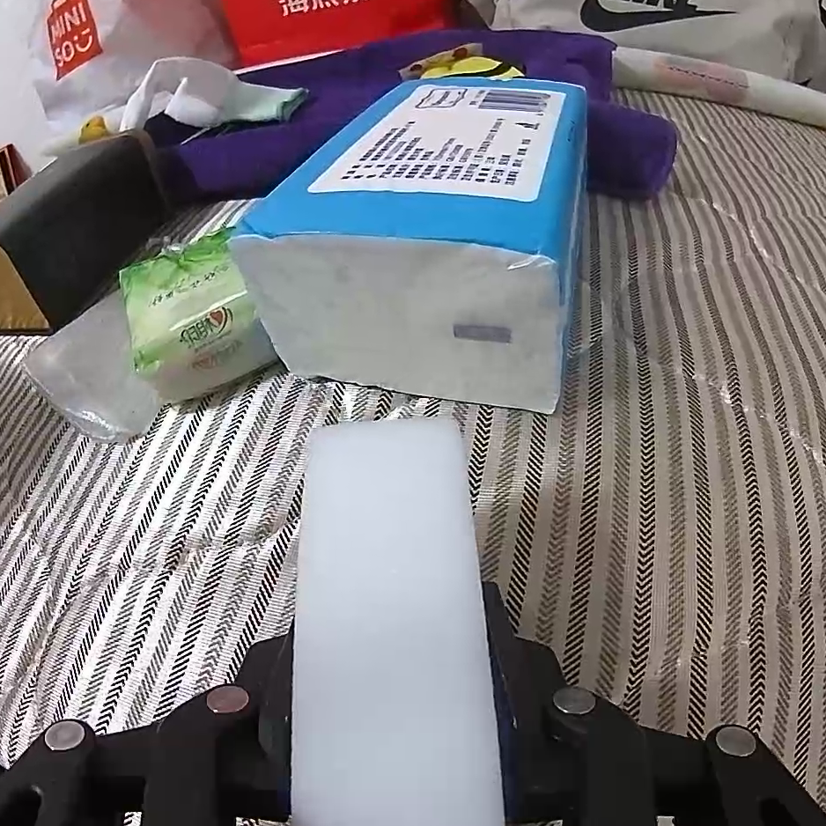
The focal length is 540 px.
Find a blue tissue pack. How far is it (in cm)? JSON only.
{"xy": [435, 248], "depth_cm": 11.8}
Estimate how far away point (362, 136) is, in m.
0.162
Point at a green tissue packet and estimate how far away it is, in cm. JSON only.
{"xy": [197, 319], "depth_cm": 15.9}
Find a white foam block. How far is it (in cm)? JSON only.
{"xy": [391, 636], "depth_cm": 8.0}
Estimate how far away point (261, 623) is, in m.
0.130
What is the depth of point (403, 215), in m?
0.123
